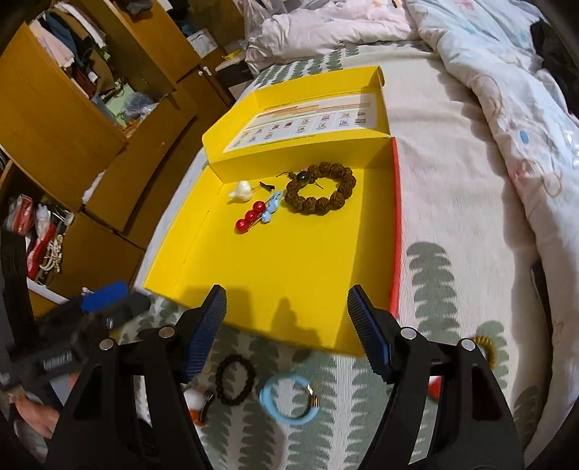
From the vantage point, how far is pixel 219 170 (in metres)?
0.41

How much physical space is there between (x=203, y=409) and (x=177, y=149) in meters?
1.20

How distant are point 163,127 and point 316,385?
1.20 metres

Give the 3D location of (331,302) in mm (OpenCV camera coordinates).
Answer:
(47, 72, 221)

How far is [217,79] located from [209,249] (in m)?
1.59

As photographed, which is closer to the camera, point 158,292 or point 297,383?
point 297,383

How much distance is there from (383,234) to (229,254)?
20.9cm

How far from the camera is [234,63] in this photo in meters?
1.17

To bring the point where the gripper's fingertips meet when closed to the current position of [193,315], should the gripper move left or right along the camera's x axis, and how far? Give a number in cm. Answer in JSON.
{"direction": "left", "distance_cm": 4.2}

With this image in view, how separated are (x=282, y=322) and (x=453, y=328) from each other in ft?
0.60

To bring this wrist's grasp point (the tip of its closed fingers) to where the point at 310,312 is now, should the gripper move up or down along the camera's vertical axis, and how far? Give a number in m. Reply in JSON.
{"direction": "down", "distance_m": 0.046}

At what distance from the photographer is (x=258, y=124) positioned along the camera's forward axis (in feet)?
1.43

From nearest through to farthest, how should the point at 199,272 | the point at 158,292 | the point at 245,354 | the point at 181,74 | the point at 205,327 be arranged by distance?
the point at 205,327, the point at 245,354, the point at 158,292, the point at 199,272, the point at 181,74

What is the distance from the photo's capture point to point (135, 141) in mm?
800

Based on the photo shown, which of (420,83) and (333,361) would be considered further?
(420,83)

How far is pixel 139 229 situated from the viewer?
92.2 centimetres

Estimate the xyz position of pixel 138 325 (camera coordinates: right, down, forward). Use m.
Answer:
(-0.281, 0.177, 0.332)

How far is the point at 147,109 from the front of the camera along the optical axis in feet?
2.86

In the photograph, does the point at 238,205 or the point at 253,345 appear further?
the point at 238,205

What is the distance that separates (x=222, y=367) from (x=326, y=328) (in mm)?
149

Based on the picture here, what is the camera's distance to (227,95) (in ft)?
4.81

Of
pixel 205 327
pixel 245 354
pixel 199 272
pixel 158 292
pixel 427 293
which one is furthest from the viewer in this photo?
pixel 199 272

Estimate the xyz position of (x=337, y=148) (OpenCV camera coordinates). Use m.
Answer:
(0.071, -0.119, 0.292)

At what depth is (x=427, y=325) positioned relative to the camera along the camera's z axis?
0.17 m

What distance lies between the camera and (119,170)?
752 millimetres

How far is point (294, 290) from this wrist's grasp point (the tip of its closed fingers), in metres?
0.12

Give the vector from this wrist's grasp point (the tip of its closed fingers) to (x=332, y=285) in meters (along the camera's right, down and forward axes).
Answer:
(0.048, 0.019, 0.101)
